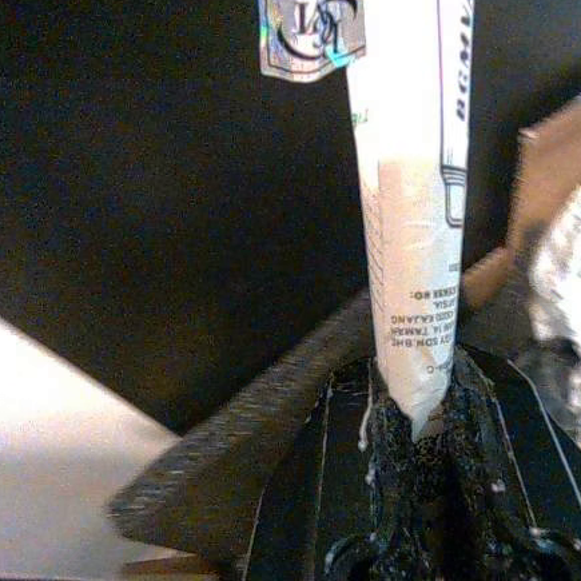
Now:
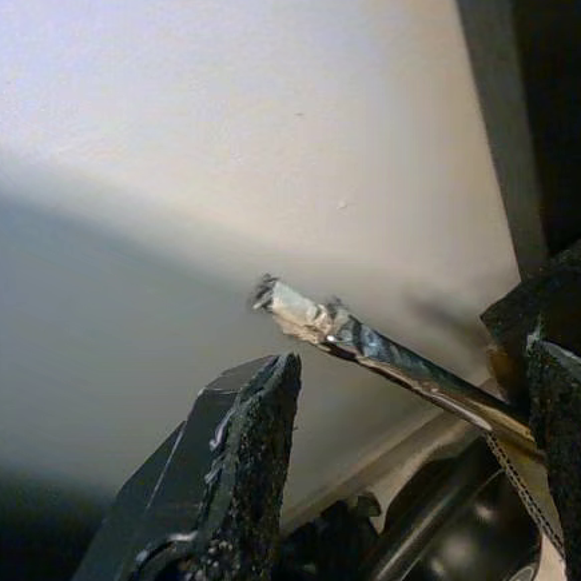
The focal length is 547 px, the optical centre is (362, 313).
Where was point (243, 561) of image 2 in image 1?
on the gripper
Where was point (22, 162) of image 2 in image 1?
out of view
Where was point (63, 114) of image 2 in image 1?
out of view
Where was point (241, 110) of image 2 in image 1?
out of view
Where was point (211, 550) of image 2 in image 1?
on the gripper
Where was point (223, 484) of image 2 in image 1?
on the gripper
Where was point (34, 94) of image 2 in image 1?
out of view
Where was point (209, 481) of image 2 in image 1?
on the gripper
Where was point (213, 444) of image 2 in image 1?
on the gripper
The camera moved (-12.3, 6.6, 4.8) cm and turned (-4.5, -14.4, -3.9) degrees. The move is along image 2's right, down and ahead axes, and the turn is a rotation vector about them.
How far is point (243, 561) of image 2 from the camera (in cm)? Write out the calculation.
Match in image 1: it moves with the camera, so can't triangulate
Depth by eye ≈ 7.1 cm
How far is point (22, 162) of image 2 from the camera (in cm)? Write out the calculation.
Match in image 1: out of view, so can't triangulate
Depth by eye ≈ 26.0 cm
